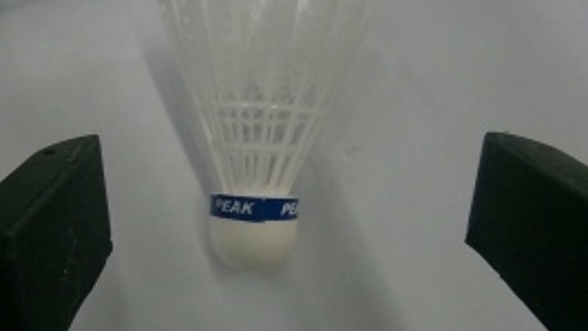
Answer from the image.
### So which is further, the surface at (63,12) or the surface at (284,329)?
the surface at (63,12)

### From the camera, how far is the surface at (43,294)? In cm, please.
7.1 centimeters

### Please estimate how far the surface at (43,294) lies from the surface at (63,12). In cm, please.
13.4 centimeters

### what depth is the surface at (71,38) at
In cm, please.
16.8 centimeters

